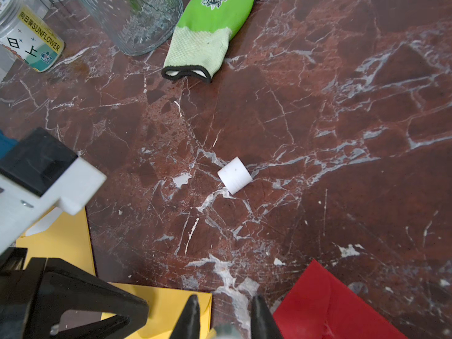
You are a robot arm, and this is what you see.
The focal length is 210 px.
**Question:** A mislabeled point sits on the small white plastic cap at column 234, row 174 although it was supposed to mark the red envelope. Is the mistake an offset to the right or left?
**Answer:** left

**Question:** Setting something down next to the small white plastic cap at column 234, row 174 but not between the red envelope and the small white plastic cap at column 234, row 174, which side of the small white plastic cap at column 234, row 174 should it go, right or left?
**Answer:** left

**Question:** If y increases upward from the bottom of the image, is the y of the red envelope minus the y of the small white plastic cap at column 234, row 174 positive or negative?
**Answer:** negative

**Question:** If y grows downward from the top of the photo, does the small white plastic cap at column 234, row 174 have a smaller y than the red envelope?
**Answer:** yes

